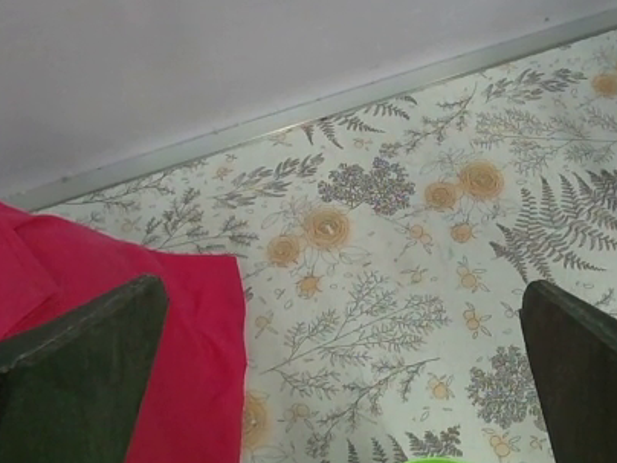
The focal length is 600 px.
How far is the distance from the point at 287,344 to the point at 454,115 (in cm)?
26.8

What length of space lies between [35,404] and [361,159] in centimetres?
46.9

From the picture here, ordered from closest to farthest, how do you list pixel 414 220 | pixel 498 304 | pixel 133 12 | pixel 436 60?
pixel 133 12 → pixel 498 304 → pixel 414 220 → pixel 436 60

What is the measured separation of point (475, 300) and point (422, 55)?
0.844 ft

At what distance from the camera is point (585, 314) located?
0.11 m

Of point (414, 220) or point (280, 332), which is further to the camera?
point (414, 220)

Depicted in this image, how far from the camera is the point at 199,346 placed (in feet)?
1.48

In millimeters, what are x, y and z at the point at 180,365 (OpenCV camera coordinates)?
(-91, 97, 438)

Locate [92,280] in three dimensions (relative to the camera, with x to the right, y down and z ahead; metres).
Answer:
(-0.137, 0.031, 0.387)

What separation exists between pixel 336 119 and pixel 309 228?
117 mm

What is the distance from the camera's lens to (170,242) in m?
0.52

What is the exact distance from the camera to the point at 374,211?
0.52m

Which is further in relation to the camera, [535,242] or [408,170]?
[408,170]

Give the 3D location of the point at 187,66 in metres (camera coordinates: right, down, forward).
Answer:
(-0.100, -0.136, 0.494)

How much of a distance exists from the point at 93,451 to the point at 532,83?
56.0 cm

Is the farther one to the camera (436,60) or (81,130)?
(436,60)

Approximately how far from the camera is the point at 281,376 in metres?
0.46

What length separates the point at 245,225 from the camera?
52.2 centimetres

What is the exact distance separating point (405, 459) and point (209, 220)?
25.3 centimetres

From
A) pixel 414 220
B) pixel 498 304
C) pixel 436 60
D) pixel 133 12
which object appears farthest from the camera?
pixel 436 60

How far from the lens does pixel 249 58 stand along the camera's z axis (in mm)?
510

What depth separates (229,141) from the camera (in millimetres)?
564

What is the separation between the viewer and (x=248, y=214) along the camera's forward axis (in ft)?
1.73
